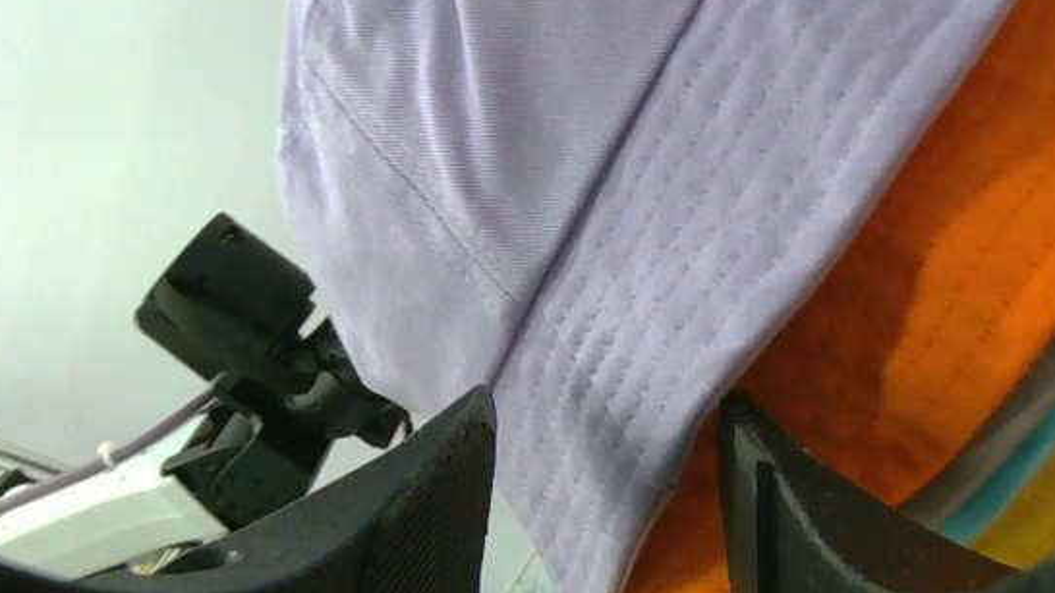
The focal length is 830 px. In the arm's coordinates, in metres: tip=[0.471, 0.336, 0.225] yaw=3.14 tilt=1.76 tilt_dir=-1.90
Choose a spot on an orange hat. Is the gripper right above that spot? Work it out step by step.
Orange hat: pixel (1007, 215)
Spot straight below the gripper: (610, 405)
Error right in the picture ~ 0.066 m
Error up in the picture ~ -0.009 m (measured parallel to the ground, though from here the point appears above the landing spot)
Picture right, in the arm's axes = (cos(yaw), sin(yaw)) = (cos(3.14), sin(3.14)) = (-1.000, 0.002)
Picture up, in the arm's axes = (-sin(yaw), cos(yaw)) = (-0.002, -1.000)
Move = error right * picture right + error up * picture up = 0.066 * (-1.000, 0.002) + (-0.009) * (-0.002, -1.000) = (-0.066, 0.009) m
Target = tip + move = (0.471, 0.336) + (-0.066, 0.009) = (0.405, 0.345) m
Length of the move = sqrt((-0.066)**2 + 0.009**2) = 0.067 m
Lined up (within 0.02 m)? 0.067 >= 0.02, so no
